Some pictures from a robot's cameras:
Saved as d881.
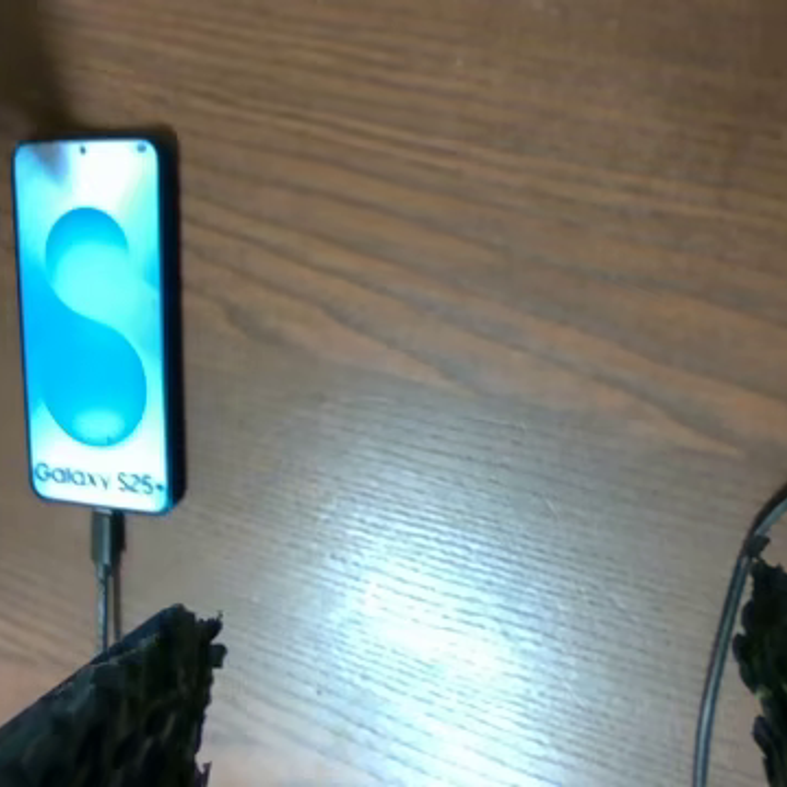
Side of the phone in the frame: left.
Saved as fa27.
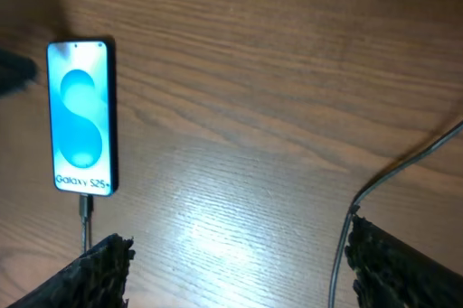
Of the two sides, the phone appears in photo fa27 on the left.
